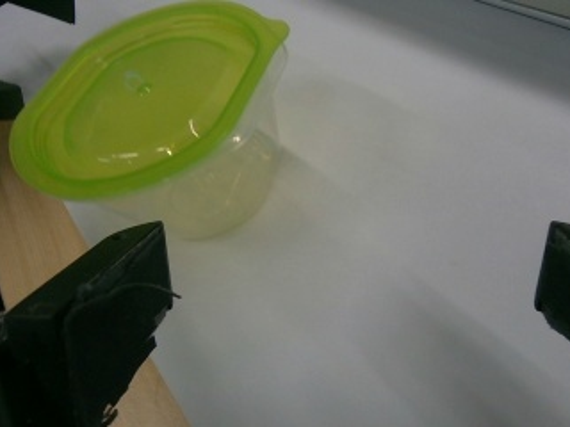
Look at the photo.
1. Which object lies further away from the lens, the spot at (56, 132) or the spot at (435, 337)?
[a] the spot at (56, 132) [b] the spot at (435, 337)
a
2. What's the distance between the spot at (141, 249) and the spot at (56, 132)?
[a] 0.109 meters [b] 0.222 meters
a
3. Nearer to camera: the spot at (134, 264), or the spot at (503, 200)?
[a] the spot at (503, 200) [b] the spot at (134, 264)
b
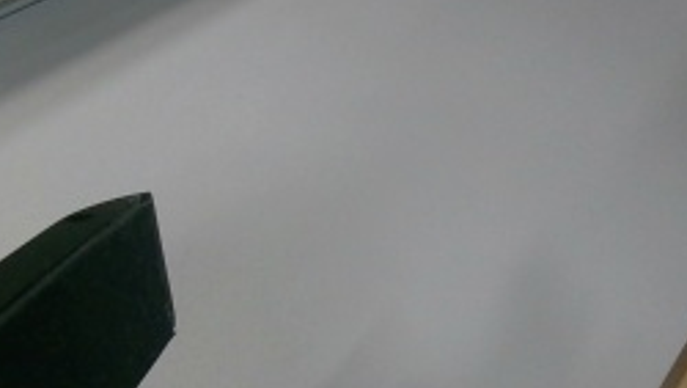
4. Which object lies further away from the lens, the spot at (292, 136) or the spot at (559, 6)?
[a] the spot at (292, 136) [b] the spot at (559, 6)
b
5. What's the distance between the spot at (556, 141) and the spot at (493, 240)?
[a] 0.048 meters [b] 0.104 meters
a
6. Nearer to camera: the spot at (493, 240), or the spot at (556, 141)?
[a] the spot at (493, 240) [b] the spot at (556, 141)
a
